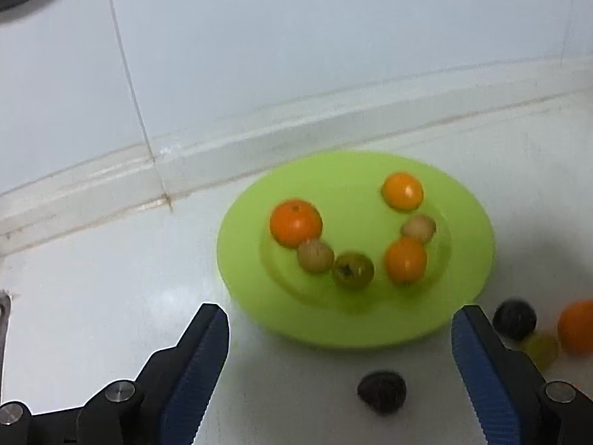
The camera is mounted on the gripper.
1. Which is narrower in reality: the green plate at (302, 305) or the dark round fruit at (383, 389)?
dark round fruit
2. In terms of the image's left and right, which way does the orange at (583, 326) go to reach the dark round fruit at (383, 389)?
left
3. hey, in this photo is the orange at (583, 326) on the left or right side of the green plate at (302, 305)?
right
4. Vertical direction only, in the image: which way is the green plate at (302, 305) from the dark round fruit at (383, 389), up or down?
up
